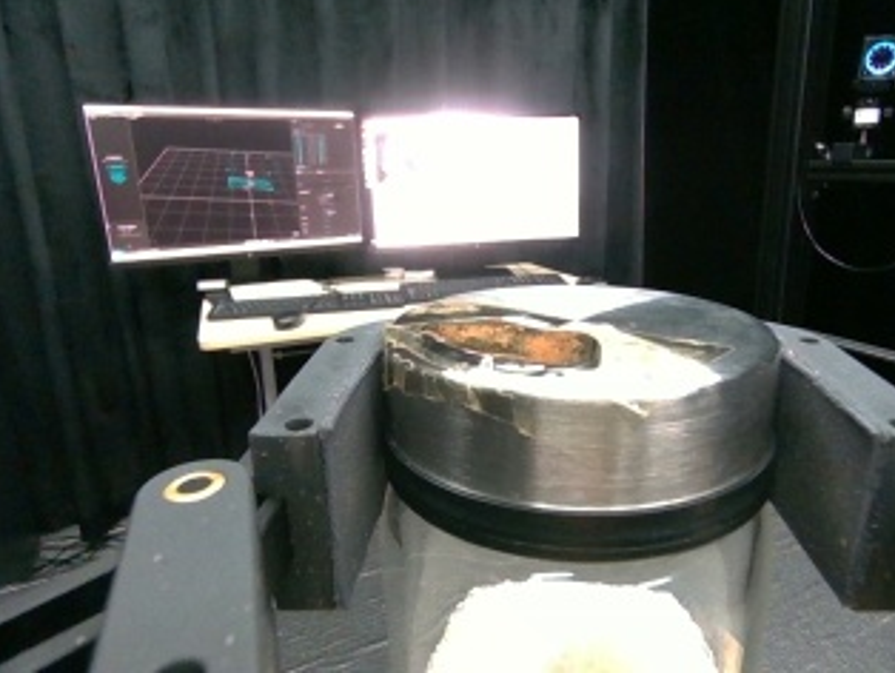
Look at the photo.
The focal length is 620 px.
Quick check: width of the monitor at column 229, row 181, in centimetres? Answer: 38.8
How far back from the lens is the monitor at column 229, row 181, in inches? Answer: 65.3
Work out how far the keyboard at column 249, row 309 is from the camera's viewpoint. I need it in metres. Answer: 1.552
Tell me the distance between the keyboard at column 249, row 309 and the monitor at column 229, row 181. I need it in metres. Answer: 0.378
